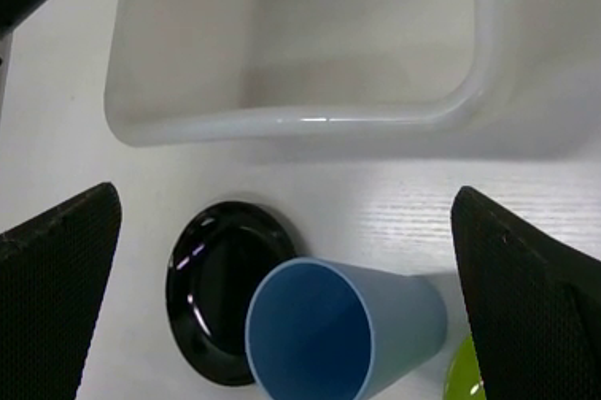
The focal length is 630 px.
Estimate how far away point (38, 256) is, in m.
0.11
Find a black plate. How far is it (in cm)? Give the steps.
Location: (232, 243)
Endpoints: (195, 368), (250, 205)
Size in the image = √((250 − 195)² + (368 − 205)²) = 172 px
Real size ≈ 14.6 cm
Depth = focal length × real size ÷ size in the image = 630 × 14.6 ÷ 172 = 53.5 cm
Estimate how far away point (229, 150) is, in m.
0.57
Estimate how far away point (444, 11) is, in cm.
46.6
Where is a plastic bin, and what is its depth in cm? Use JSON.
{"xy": [242, 43], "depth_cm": 57.0}
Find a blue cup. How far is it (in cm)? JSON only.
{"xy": [334, 330], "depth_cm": 41.7}
